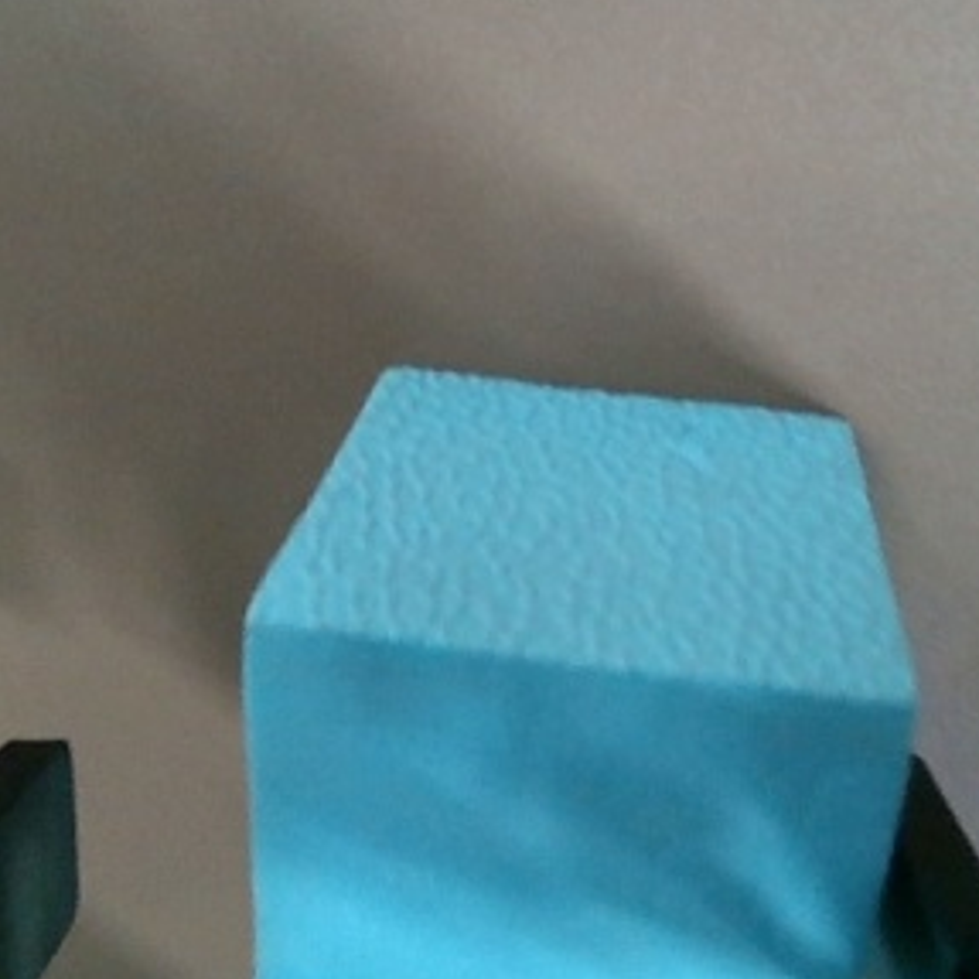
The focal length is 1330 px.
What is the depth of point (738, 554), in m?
0.130
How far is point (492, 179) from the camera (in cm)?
15.7
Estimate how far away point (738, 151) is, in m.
0.153
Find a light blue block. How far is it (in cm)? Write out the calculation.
Pixel: (574, 752)
Opposite edges: (247, 745), (912, 745)
Size in the image = 912 - 247 = 665 px
Physical size: about 5.8 cm
Depth = focal length * physical size / size in the image = 1330 * 5.8 / 665 = 11.6 cm
